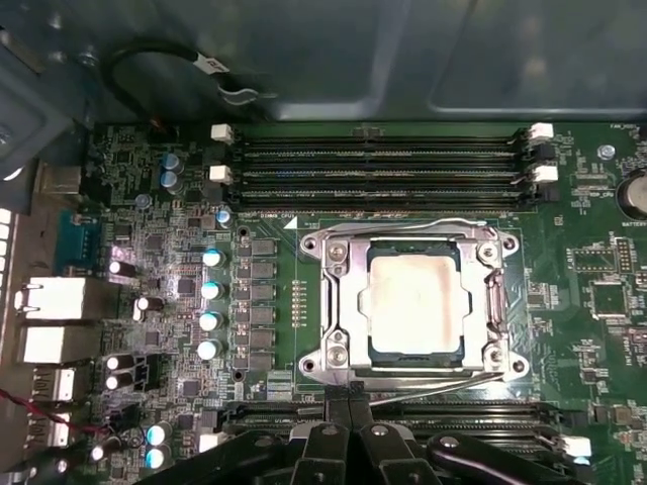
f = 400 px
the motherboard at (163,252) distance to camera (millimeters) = 191
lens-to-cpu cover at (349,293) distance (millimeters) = 181
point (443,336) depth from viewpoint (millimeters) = 175
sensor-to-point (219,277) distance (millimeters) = 188
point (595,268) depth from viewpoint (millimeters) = 187
